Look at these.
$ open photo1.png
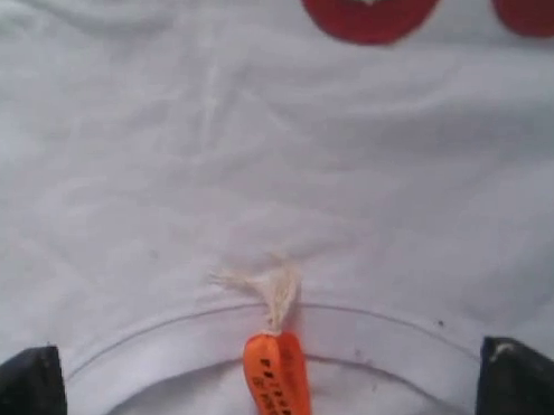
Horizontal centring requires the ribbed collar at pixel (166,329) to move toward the right.
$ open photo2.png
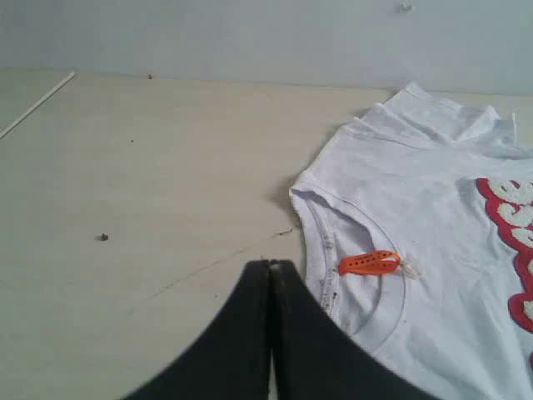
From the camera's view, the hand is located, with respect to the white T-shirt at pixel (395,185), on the left.
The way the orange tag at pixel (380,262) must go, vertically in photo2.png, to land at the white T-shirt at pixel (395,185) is up.
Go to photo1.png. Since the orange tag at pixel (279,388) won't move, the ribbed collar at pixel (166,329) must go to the right in the image to meet it.
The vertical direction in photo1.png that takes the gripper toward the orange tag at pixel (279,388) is down.
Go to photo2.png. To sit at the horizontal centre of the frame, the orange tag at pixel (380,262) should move left.
